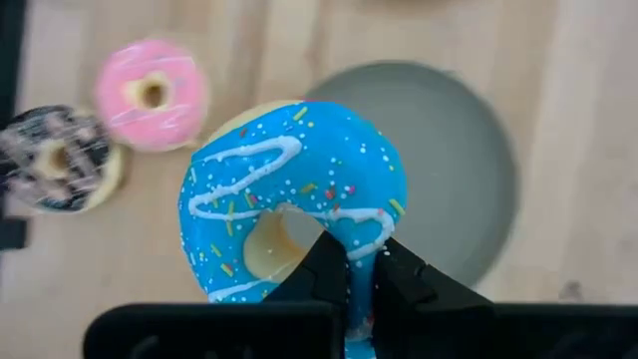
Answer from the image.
Give the depth of pixel (365, 316) relative to the camera. Measure in metres.
Answer: ~0.085 metres
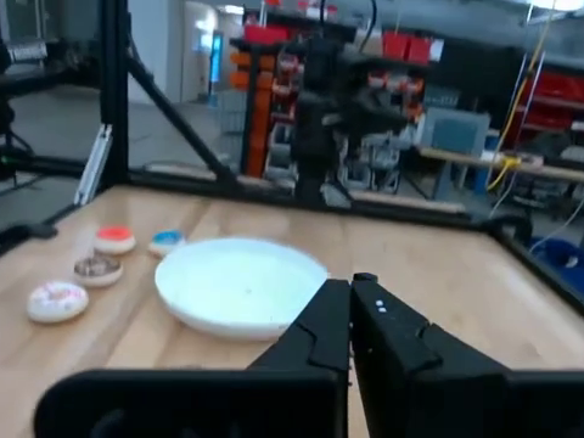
Give the depth of pixel (415, 271) relative to the camera. Measure in metres.
Answer: ~0.556 metres
